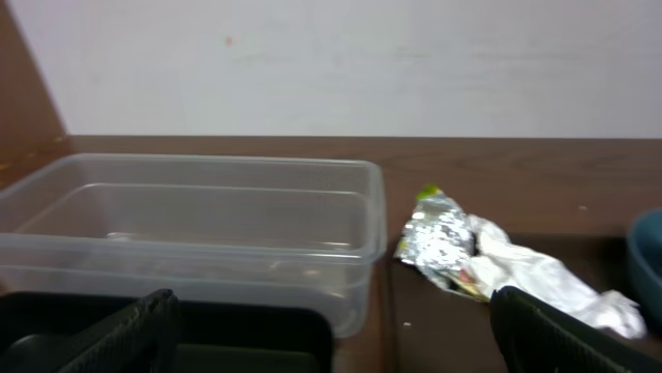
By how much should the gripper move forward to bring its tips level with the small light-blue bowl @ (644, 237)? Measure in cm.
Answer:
19.9 centimetres.
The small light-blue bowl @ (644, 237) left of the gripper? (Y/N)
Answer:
N.
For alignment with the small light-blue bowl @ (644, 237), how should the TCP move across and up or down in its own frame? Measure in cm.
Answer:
Right 30.3 centimetres, then down 11.4 centimetres.
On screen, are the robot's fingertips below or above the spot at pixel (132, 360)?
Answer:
Above.
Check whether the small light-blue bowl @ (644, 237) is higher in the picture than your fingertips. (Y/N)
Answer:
Y.
